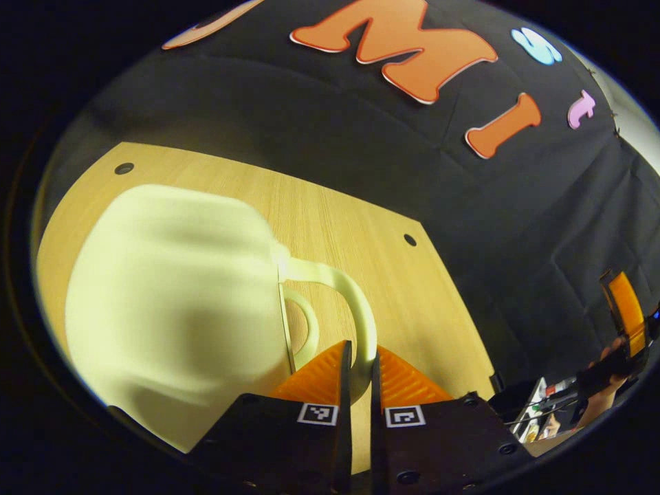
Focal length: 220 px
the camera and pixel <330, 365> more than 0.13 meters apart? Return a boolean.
false
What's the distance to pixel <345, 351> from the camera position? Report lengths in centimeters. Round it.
12 centimeters
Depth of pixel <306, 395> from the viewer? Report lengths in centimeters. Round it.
7 centimeters
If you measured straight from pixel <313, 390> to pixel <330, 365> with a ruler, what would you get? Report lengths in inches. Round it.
1 inch
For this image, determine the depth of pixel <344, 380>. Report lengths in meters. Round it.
0.08 meters
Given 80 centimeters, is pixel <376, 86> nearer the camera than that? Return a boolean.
true
